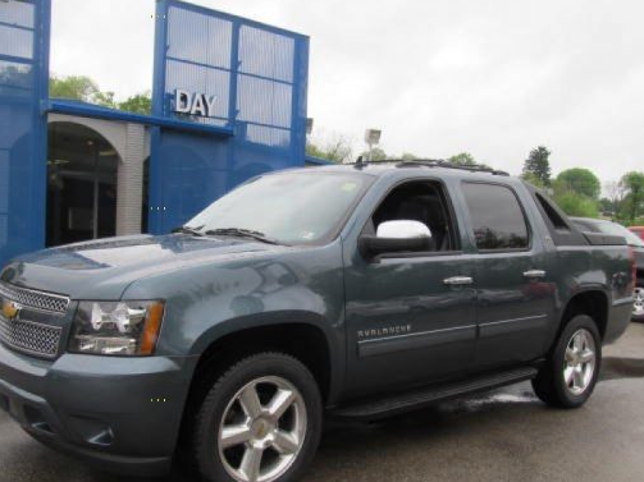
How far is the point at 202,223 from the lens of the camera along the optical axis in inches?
182

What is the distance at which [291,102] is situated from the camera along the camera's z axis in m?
15.2

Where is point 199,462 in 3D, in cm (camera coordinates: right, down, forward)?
(-59, 107, 311)

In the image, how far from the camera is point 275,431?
11.2 feet

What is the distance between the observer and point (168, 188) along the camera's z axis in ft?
43.7

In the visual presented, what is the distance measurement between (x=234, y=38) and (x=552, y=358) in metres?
10.8

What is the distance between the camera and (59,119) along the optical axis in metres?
13.3

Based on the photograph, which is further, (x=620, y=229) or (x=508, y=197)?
(x=620, y=229)

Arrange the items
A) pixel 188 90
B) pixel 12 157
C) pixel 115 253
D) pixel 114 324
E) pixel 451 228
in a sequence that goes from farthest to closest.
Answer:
pixel 188 90
pixel 12 157
pixel 451 228
pixel 115 253
pixel 114 324

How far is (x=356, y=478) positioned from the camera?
150 inches

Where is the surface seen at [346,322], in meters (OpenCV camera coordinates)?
(0.14, 0.46, 3.68)

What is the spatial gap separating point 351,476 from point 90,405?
5.48 feet

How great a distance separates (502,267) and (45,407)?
3.13 m

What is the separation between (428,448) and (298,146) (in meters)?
11.5

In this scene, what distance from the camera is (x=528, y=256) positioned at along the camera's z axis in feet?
16.2

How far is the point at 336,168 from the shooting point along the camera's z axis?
4625mm

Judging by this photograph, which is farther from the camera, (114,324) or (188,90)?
(188,90)

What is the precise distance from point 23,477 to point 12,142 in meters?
8.82

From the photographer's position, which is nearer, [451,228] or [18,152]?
[451,228]

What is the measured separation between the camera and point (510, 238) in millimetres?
4916

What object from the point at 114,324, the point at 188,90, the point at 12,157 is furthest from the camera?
the point at 188,90

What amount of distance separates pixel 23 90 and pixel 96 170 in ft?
27.0

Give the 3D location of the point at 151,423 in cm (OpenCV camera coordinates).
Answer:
(-78, 84, 296)
